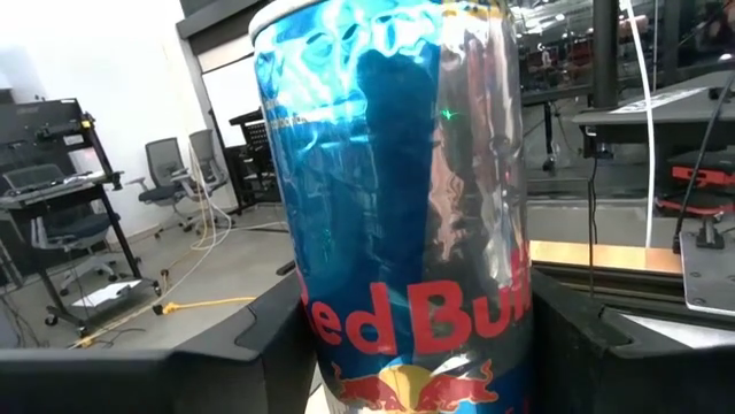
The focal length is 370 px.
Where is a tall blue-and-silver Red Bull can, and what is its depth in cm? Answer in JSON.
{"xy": [395, 219], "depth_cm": 6.2}
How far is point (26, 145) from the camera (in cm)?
224.8
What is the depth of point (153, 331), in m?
2.316
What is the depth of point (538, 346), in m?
0.077
